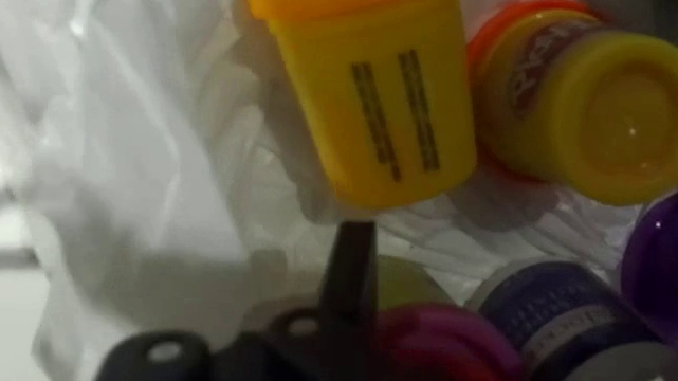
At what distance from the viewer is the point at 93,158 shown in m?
0.14

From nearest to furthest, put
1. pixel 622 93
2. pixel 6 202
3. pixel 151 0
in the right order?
pixel 151 0
pixel 622 93
pixel 6 202

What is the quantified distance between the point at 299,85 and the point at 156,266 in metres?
0.05

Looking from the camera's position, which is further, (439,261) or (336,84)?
(439,261)

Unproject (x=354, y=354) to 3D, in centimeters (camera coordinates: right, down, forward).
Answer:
(0.2, 2.3, 11.0)

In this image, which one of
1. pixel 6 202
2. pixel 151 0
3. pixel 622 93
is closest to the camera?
pixel 151 0

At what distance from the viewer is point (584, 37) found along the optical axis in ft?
0.55

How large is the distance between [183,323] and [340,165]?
0.181ft

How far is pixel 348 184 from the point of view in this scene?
0.18 metres

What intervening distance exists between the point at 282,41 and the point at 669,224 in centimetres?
12.8

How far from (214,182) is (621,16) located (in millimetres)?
132

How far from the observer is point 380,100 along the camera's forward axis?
168mm

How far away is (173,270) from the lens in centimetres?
14.1

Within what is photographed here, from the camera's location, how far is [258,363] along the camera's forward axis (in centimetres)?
11.7

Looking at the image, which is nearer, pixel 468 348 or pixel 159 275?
pixel 159 275

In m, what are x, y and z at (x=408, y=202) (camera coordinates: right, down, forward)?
(0.016, 0.003, 0.181)

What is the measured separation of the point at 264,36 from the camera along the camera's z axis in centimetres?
16.9

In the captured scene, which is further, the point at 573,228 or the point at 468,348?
the point at 573,228

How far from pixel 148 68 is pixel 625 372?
117mm

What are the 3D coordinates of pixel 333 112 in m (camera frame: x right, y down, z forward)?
(-0.001, -0.017, 0.172)

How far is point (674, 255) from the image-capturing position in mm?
213

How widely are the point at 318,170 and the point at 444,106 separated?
0.05 metres

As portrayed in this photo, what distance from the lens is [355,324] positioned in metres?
0.12
